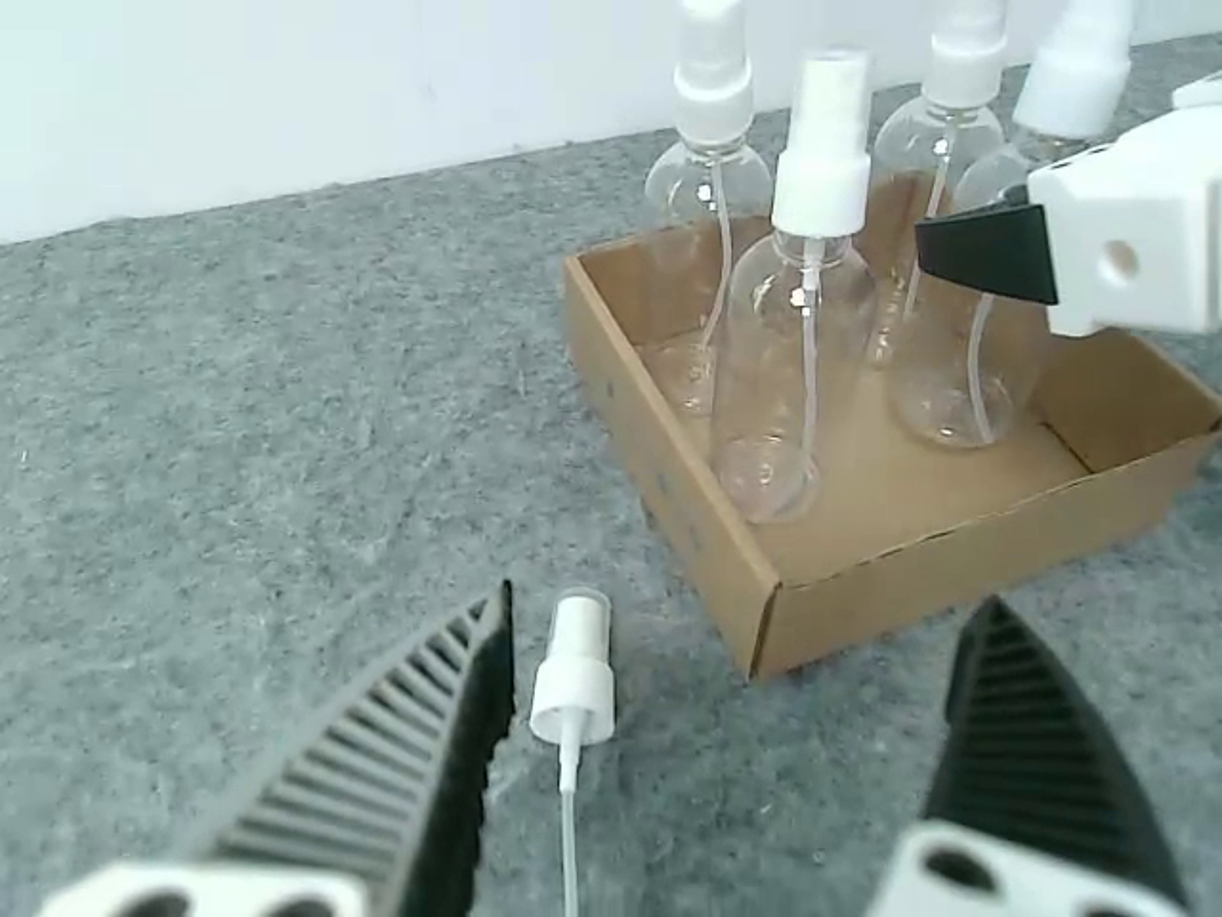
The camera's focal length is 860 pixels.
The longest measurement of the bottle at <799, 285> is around 5 inches.
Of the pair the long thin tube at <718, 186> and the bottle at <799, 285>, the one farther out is the long thin tube.
